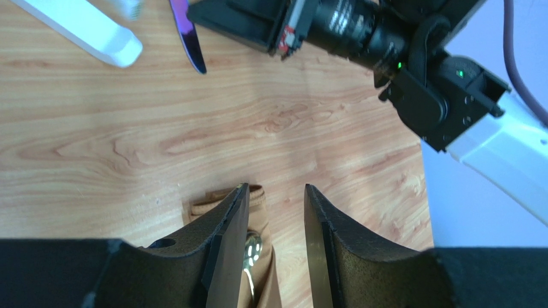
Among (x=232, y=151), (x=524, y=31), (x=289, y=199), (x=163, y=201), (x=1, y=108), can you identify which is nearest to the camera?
(x=1, y=108)

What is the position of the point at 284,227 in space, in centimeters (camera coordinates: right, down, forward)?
(0.8, 9.2, 36.3)

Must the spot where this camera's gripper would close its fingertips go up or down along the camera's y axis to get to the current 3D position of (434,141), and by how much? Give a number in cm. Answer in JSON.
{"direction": "up", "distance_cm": 3.2}

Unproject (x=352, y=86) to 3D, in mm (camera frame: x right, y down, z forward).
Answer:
(124, -118, 466)

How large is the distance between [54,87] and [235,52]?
0.584 feet

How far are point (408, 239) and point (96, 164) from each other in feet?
1.860

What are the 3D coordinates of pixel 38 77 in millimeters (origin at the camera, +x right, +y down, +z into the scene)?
(-184, -61, 211)

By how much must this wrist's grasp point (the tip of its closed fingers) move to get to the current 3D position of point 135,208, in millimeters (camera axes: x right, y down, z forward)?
(-129, 29, 102)

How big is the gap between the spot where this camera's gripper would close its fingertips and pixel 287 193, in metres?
0.221

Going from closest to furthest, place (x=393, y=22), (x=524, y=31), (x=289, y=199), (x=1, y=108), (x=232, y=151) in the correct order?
(x=1, y=108)
(x=393, y=22)
(x=232, y=151)
(x=289, y=199)
(x=524, y=31)

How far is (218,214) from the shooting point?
0.100 m

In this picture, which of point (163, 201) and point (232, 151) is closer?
point (163, 201)

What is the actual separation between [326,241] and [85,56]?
255 millimetres

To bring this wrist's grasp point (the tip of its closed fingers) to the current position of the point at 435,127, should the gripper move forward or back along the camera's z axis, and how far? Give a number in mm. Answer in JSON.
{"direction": "forward", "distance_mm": 87}

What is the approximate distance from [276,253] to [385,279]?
327 mm

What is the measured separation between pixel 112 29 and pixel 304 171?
10.57 inches

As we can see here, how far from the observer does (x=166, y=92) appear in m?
0.272

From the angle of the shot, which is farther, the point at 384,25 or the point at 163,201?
the point at 163,201

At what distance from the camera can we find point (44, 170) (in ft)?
0.695

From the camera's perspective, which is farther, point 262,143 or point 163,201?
point 262,143

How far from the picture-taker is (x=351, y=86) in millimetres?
464

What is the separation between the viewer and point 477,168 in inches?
9.20

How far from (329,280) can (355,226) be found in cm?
2.4

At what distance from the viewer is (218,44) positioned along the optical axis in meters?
0.309

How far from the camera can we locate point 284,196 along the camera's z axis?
1.196ft

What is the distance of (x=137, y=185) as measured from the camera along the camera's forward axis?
0.253m

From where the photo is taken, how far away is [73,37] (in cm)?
21.5
